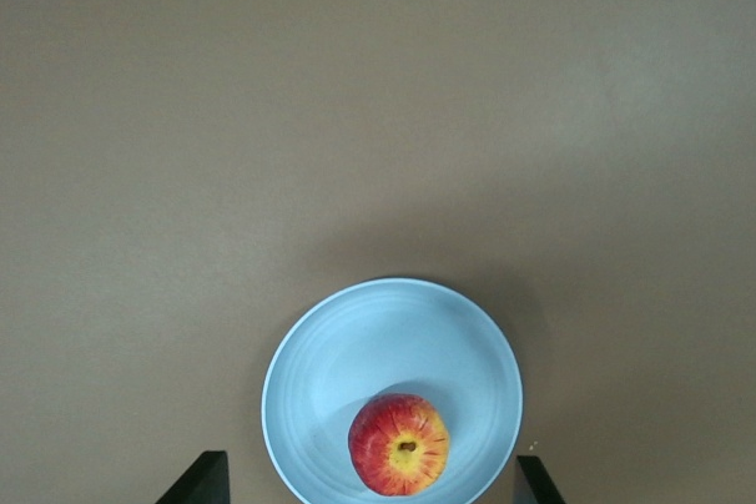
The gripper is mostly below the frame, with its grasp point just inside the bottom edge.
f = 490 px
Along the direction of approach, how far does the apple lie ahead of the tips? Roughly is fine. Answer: Roughly 161 millimeters ahead of the tips.
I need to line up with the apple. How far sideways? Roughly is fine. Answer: Best guess: 6 millimeters to the right.
